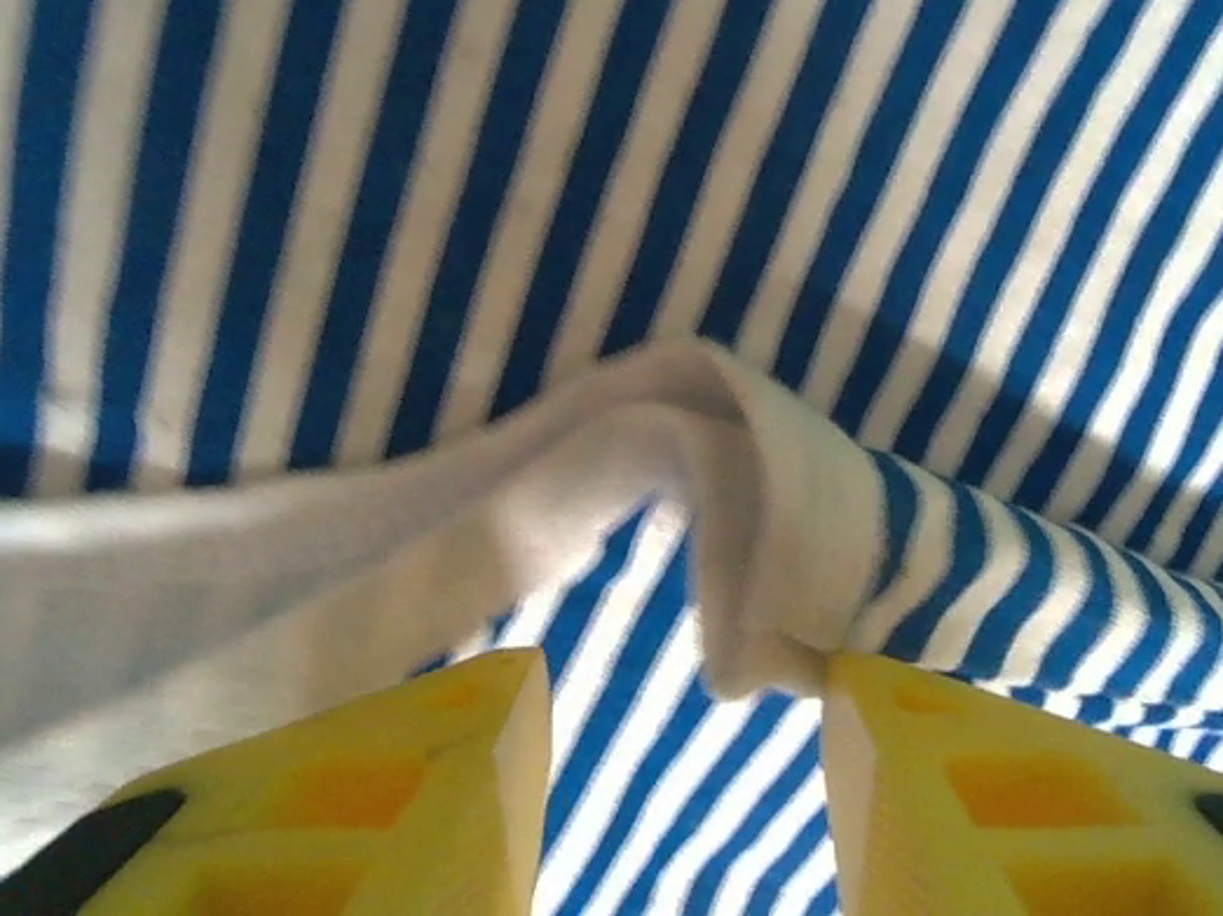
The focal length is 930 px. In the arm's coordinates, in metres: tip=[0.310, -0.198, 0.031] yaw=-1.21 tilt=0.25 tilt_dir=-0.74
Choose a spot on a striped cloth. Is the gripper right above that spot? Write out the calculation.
Striped cloth: at (354, 113)
Where the gripper would land: (645, 587)
Error right in the picture ≈ -0.028 m
Error up in the picture ≈ 0.056 m
Picture right, in the arm's axes = (cos(yaw), sin(yaw)) = (cos(-1.21), sin(-1.21)) = (0.353, -0.936)
Picture up, in the arm's axes = (-sin(yaw), cos(yaw)) = (0.936, 0.353)
Move = error right × picture right + error up × picture up = -0.028 × (0.353, -0.936) + 0.056 × (0.936, 0.353) = (0.043, 0.046) m
New position = tip + move = (0.310, -0.198) + (0.043, 0.046) = (0.353, -0.152) m
Distance to move = √(0.043² + 0.046²) = 0.063 m
Lined up (within 0.02 m)? 0.063 ≥ 0.02, so no
